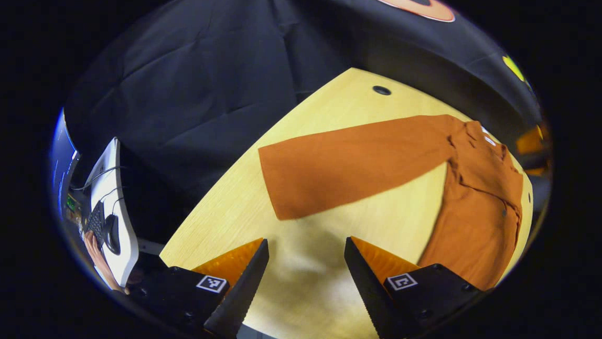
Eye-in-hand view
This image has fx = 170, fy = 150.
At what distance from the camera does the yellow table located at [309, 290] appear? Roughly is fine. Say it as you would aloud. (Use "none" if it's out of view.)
Fourteen centimetres.
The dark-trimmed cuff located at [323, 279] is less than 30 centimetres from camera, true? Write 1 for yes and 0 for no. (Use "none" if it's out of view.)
none
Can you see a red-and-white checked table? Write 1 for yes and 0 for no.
0
